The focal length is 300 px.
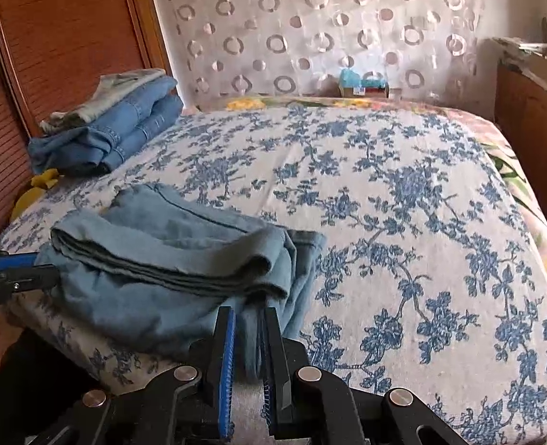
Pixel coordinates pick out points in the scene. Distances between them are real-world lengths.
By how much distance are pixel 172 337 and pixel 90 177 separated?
0.39m

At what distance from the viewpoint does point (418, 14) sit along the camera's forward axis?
1.47 metres

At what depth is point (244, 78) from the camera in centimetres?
210.5

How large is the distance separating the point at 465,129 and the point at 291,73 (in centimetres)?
183.5

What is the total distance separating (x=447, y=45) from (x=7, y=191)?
2.37m

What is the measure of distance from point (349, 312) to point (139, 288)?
0.471 ft

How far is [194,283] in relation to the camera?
194 millimetres

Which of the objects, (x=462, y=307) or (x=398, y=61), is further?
(x=398, y=61)

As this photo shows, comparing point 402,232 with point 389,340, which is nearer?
point 389,340

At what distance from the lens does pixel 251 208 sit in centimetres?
29.4

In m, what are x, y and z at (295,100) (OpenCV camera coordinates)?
(0.116, -0.603, 1.437)

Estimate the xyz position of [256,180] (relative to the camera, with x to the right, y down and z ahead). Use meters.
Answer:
(-0.019, -0.046, 0.334)

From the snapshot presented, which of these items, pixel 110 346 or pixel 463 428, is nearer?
pixel 463 428

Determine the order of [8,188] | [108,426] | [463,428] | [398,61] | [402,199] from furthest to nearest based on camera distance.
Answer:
[398,61] > [8,188] > [402,199] > [463,428] > [108,426]

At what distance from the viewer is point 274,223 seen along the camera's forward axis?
0.888 ft

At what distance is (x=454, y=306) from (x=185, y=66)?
8.173ft

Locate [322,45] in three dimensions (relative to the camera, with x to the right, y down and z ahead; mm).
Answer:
(353, -1207, 1818)

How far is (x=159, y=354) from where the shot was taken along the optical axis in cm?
17.4

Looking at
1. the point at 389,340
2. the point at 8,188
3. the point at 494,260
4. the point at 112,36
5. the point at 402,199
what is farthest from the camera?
the point at 112,36

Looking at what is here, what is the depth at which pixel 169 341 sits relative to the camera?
0.557 feet

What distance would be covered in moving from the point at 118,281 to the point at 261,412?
138mm

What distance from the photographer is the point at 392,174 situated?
1.030ft

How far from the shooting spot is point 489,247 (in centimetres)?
21.4
